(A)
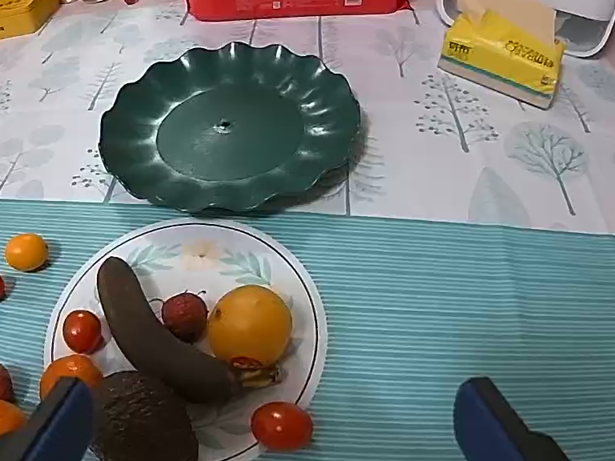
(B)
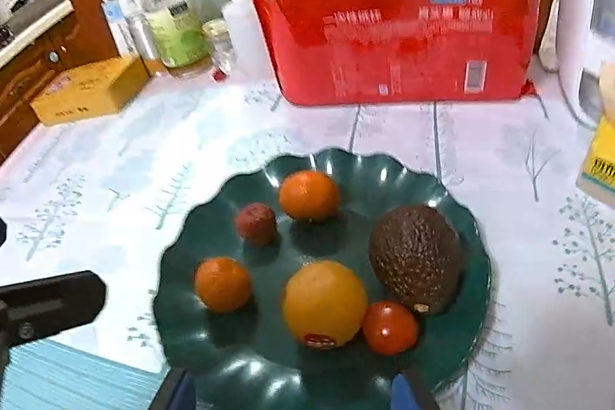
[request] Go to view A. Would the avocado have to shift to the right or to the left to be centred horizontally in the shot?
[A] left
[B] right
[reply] B
